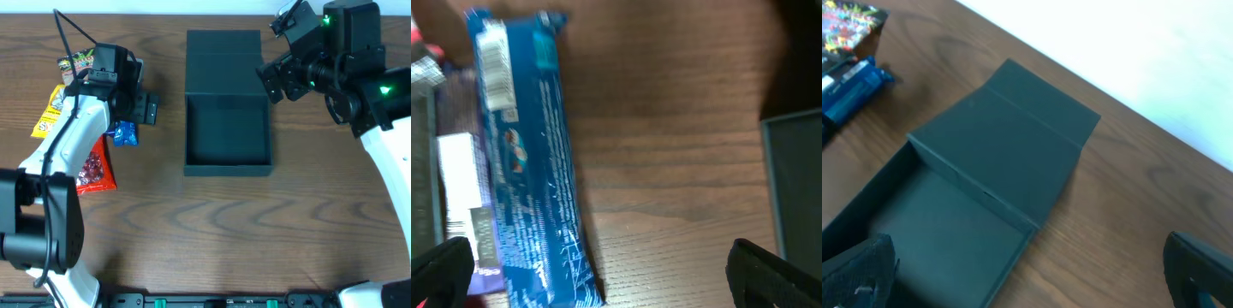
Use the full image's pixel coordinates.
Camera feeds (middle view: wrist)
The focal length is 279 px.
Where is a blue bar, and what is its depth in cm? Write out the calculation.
Location: (531, 163)
Opposite edges: (490, 164), (571, 154)
Span in pixels = √((571 - 490)² + (164 - 154)²) = 82 px
Physical span ≈ 4.1 cm
Depth = focal length · physical span / span in pixels = 279 · 4.1 / 82 = 13.9 cm
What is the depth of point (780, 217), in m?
0.179
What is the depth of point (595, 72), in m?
0.176
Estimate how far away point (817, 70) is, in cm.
18.2
